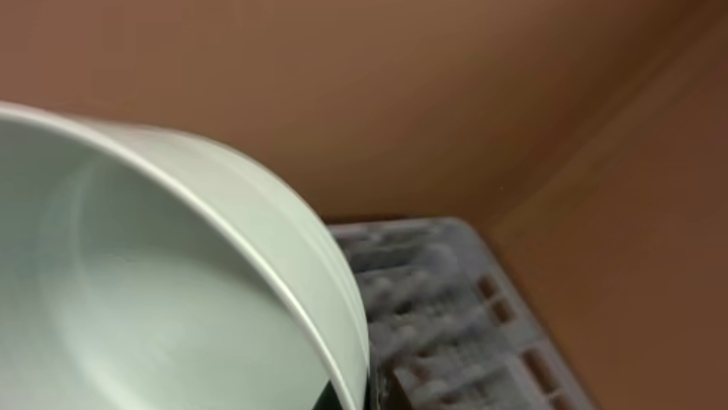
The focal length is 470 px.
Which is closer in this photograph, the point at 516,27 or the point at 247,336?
the point at 247,336

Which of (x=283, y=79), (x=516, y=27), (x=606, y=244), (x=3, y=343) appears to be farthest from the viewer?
(x=606, y=244)

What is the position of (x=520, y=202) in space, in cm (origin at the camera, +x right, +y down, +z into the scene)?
(22.7, -0.3, 67.2)

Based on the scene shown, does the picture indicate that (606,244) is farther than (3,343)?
Yes

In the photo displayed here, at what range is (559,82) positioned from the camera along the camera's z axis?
1.636ft

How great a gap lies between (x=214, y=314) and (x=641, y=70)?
580mm

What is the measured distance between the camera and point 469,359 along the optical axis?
1.615 ft

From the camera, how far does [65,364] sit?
0.421 feet

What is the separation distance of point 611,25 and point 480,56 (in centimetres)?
14.8

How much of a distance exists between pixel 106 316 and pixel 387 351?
0.36 metres

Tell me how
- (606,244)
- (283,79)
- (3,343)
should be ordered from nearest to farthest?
1. (3,343)
2. (283,79)
3. (606,244)

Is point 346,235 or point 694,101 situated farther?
point 694,101

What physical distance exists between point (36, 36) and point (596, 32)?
461 millimetres

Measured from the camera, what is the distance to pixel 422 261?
21.16 inches

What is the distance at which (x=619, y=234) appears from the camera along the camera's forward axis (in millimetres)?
573

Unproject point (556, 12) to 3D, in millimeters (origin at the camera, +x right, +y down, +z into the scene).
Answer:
(170, -170, 412)

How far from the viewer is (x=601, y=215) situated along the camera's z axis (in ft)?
1.94

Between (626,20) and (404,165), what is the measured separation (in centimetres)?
26.1

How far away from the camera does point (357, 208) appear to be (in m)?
0.53

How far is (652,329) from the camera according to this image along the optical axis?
533 millimetres

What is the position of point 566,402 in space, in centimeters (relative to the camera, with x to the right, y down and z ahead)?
(20.9, 20.3, 47.2)

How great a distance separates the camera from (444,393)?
463mm

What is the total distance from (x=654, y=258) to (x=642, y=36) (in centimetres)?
25.0
